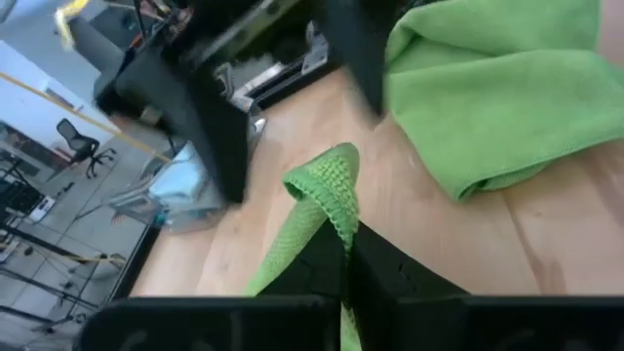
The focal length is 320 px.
hmm, the green towel @ <505, 93>... left of my hand or right? right
How much should the hand move up or down, in its own frame, to line up with the green towel @ <505, 93> (mm)? Leave out the unit. Use signs: + is up. 36
